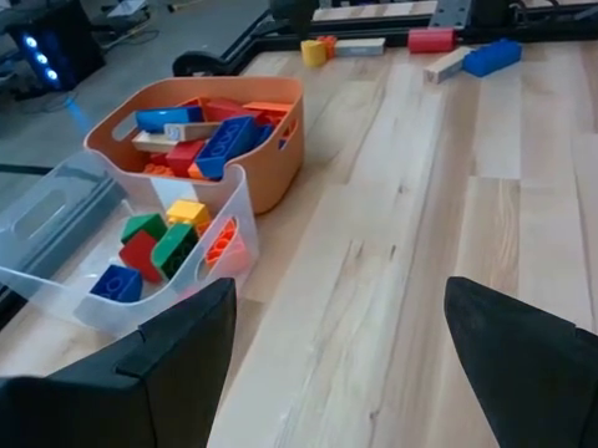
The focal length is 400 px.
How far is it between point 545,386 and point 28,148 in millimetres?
3351

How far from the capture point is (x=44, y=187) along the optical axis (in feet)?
1.222

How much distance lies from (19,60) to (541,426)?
4438mm

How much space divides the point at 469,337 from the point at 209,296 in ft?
0.198

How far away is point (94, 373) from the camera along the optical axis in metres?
0.059

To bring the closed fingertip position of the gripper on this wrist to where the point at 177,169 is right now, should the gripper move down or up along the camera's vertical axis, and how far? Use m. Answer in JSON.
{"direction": "up", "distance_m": 0.071}

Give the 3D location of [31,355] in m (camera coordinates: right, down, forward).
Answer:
(-0.217, 0.107, 0.326)

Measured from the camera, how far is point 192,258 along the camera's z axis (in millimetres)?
258

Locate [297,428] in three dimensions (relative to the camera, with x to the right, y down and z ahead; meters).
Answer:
(-0.001, 0.127, 0.248)

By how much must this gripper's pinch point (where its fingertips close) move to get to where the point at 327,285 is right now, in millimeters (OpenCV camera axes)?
(11, 29, 211)

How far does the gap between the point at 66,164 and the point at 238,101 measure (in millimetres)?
183

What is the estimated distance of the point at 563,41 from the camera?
0.532 meters

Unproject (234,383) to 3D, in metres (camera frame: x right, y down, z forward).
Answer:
(-0.044, 0.110, 0.277)

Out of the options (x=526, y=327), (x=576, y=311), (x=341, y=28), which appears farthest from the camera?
(x=341, y=28)

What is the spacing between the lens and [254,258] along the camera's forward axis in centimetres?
34.9

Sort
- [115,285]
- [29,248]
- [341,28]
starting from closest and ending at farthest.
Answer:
[115,285]
[29,248]
[341,28]

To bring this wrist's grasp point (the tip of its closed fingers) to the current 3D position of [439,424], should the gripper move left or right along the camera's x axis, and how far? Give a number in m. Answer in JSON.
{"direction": "right", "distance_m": 0.071}

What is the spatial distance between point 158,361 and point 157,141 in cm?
41.0

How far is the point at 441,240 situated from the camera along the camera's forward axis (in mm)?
331

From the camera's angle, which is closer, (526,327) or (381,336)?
(526,327)

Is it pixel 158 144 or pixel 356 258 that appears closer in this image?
pixel 356 258

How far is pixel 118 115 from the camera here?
426 mm

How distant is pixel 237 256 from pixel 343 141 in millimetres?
208

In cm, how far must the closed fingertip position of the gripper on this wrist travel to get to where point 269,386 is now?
18.7

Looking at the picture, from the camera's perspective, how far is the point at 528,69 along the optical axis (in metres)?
0.499

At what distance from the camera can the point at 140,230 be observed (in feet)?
1.165
